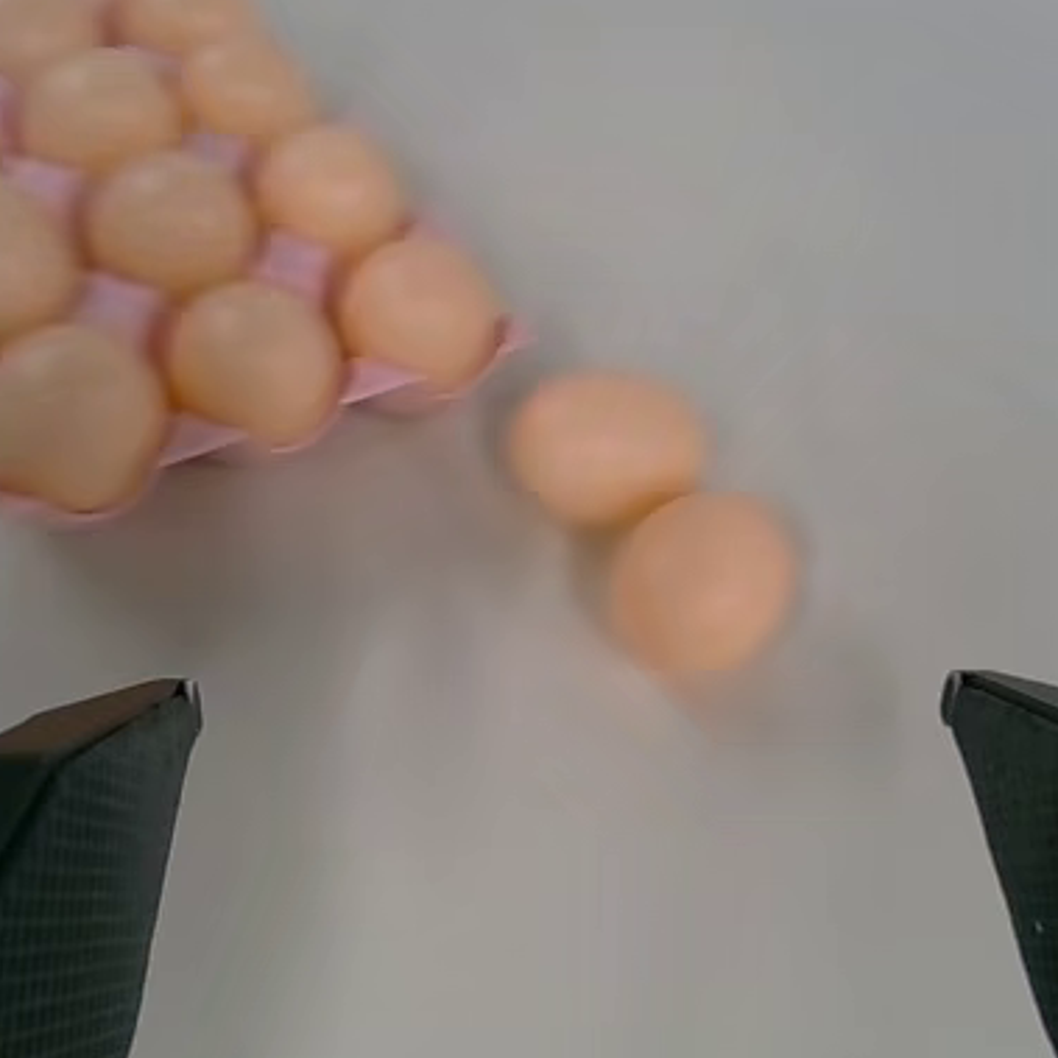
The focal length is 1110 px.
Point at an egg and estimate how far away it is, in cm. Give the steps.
Position in the image: (255, 367)
Edge pixels: (176, 324), (339, 397)
Apparent span = √((339 − 176)² + (397 − 324)²) = 179 px
Physical span ≈ 3.9 cm
Depth = focal length × physical span / apparent span = 1110 × 3.9 / 179 = 24.2 cm
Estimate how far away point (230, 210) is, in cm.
25.8
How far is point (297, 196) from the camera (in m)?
0.269
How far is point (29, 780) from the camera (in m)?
0.072
